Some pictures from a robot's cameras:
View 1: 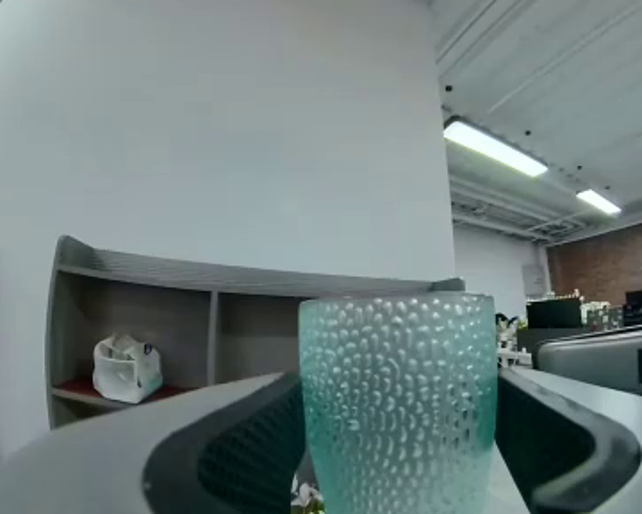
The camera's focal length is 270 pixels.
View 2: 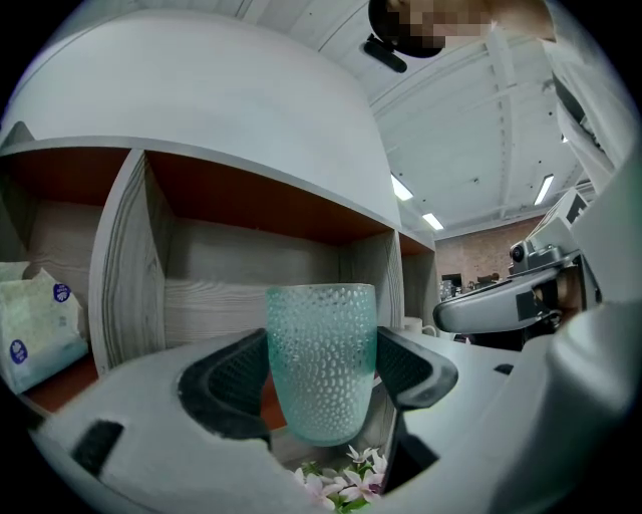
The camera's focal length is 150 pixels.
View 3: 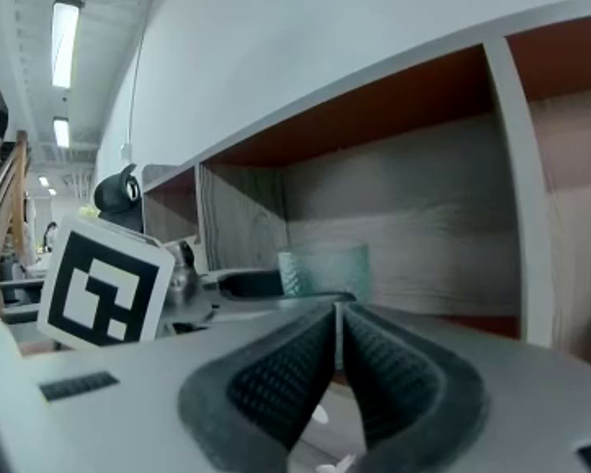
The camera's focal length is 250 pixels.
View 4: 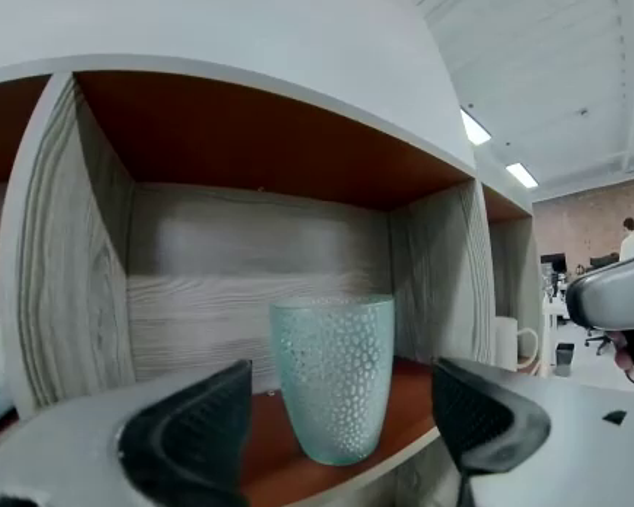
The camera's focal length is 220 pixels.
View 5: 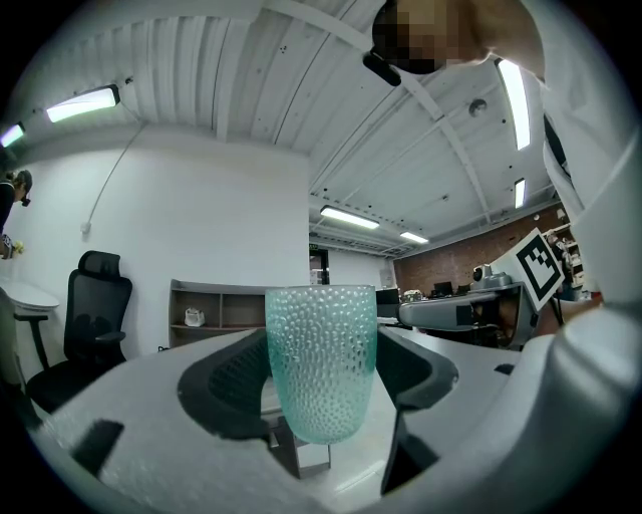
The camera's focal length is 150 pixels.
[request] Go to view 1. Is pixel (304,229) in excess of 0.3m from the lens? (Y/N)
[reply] Y.
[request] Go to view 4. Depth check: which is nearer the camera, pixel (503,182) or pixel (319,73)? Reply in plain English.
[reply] The closer one is pixel (319,73).
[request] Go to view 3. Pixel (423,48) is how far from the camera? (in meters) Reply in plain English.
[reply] That's 0.096m.
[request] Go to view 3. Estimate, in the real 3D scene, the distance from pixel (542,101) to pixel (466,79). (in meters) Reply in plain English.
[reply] My estimate is 0.119m.
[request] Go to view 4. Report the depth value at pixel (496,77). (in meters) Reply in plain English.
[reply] About 1.343m from the camera.
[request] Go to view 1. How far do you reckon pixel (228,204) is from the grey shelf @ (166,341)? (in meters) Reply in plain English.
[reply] About 0.330m, straight-line.
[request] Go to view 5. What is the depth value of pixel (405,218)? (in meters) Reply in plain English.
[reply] 3.465m.
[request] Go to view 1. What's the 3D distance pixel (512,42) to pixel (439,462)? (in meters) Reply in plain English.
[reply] I get 2.221m.
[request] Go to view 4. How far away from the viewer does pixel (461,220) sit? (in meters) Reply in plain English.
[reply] 0.193m.
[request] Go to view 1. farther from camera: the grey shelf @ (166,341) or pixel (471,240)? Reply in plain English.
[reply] Pixel (471,240), I'd say.
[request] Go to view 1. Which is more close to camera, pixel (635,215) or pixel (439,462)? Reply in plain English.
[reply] Pretty sure it's pixel (439,462).
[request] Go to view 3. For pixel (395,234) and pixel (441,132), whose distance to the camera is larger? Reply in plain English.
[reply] Pixel (395,234) is the farther one.
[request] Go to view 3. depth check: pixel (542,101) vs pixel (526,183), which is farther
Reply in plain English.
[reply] pixel (542,101)
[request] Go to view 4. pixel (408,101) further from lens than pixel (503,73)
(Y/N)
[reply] N.
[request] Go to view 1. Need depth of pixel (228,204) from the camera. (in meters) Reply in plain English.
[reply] Looks like 0.651m.
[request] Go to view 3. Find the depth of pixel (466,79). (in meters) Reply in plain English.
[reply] 0.111m or so.
